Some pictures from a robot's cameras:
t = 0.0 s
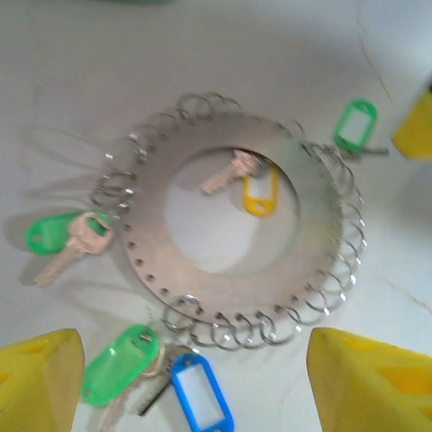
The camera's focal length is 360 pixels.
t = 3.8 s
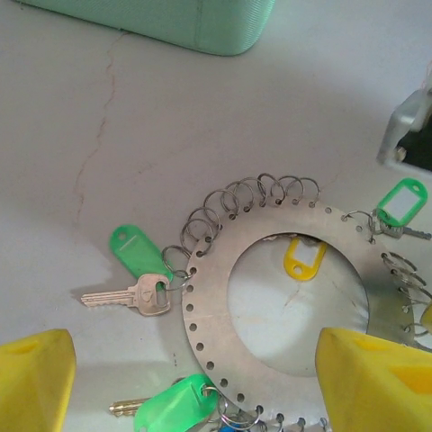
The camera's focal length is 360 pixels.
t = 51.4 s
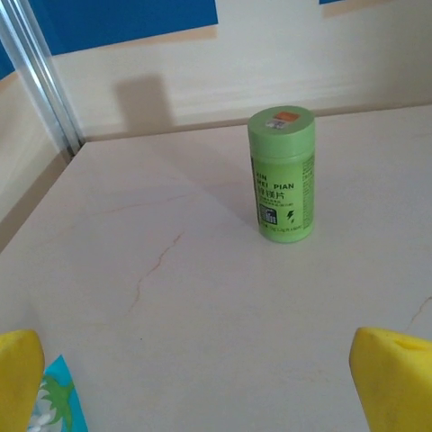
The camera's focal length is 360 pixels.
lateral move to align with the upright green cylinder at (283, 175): Right: 6.7 cm.
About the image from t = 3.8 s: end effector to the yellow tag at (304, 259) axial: 12.7 cm.
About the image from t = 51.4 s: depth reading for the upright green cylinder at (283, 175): 26.6 cm.
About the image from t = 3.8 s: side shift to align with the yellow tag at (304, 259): Right: 7.3 cm.
